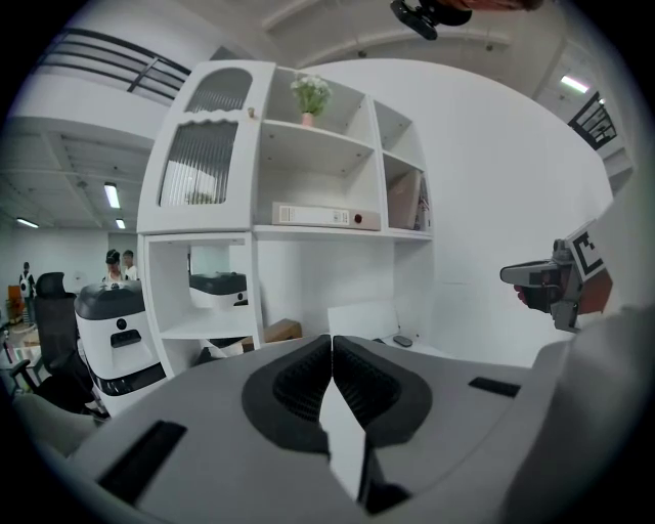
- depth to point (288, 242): 121.3 centimetres
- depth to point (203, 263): 146.4 centimetres
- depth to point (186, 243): 32.9 centimetres
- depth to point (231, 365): 6.2 centimetres
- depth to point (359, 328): 71.3 centimetres
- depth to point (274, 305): 132.3 centimetres
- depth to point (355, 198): 61.5 centimetres
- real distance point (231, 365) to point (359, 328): 73.6 centimetres
